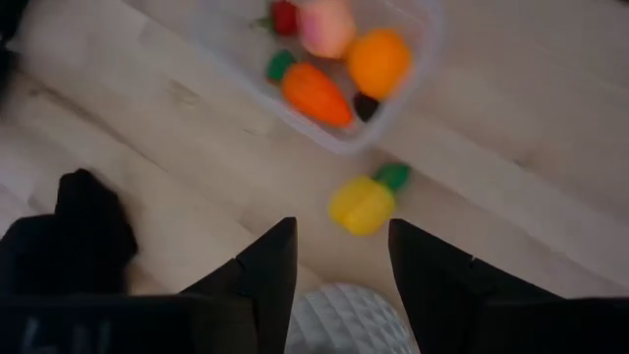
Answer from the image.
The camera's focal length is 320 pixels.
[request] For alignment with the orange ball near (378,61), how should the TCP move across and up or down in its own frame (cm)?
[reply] right by 3.7 cm and up by 5.8 cm
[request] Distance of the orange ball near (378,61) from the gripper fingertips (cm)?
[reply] 17.7 cm
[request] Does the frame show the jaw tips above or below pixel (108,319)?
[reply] above
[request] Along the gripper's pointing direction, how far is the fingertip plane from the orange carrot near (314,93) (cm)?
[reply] 18.1 cm
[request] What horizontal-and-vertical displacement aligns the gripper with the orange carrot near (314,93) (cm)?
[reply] left by 1.2 cm and up by 3.2 cm
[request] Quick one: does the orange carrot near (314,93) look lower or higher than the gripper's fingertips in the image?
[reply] higher
